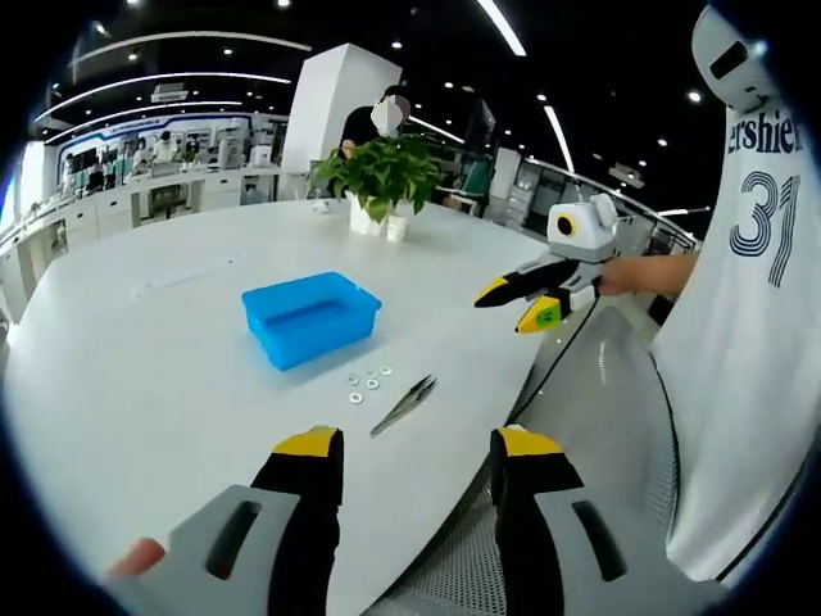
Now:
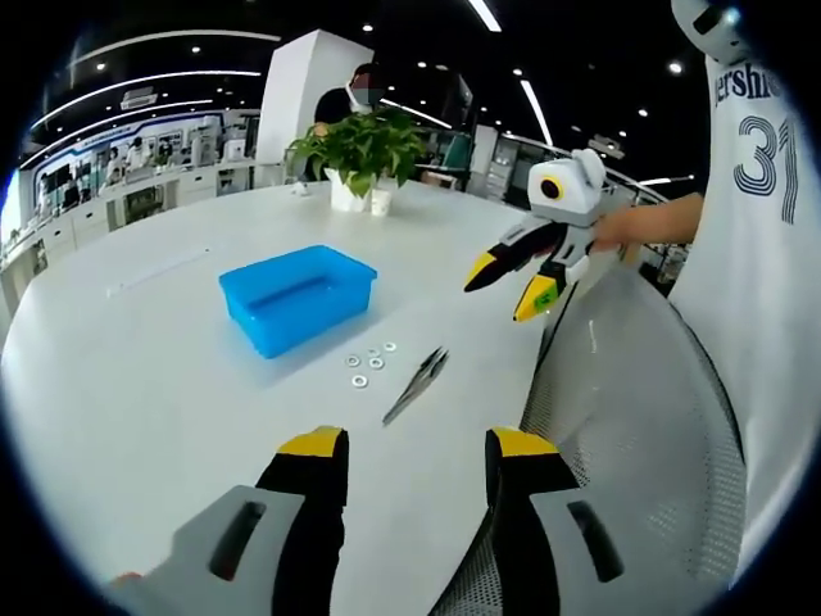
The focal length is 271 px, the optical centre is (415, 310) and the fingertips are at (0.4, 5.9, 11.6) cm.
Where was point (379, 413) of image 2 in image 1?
[368, 427]
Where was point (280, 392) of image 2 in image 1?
[285, 403]
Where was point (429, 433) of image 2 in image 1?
[409, 448]
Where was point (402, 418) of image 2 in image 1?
[388, 432]
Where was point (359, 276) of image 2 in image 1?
[365, 305]
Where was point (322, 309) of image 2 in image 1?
[330, 332]
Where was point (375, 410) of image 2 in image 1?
[365, 423]
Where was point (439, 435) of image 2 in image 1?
[418, 451]
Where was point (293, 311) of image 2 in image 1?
[303, 334]
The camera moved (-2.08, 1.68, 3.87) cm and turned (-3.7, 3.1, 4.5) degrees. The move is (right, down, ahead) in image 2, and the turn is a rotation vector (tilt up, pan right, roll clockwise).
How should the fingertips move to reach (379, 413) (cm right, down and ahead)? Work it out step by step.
Same point in image 1: (368, 427)
Lens distortion: small
With the camera's turn undone = (368, 427) rotated by (3.7, -3.1, -4.5) degrees = (363, 412)
Shift in x = 363 − 379 = -16 px
Pixels from centre = 363 − 415 = -52 px
Depth = (focal length × move right − pixels from centre × move ahead) / shift = (271 × (-2.08) − (-52) × 3.87) / (-16) = (-563.68 − (-201.24)) / (-16) = -362.44 / (-16) = 22.7 cm
Right of the camera ≈ -3.2 cm
Down from the camera ≈ 9.2 cm
Offset = (right, down, depth) − fingertips = (-3.2, 9.2, 22.7) − (0.4, 5.9, 11.6) = (-3.6, 3.3, 11.1) cm
Would closing now pinch that exact spot? no
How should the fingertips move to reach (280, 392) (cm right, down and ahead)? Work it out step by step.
Same point in image 1: (285, 403)
Lens distortion: too large to triangulate
Depth by eye ≈ 21.4 cm
Right of the camera ≈ -12.1 cm
Down from the camera ≈ 7.3 cm
Offset = (right, down, depth) − fingertips = (-12.1, 7.3, 21.4) − (0.4, 5.9, 11.6) = (-12.5, 1.4, 9.8) cm
Would closing now pinch that exact spot? no
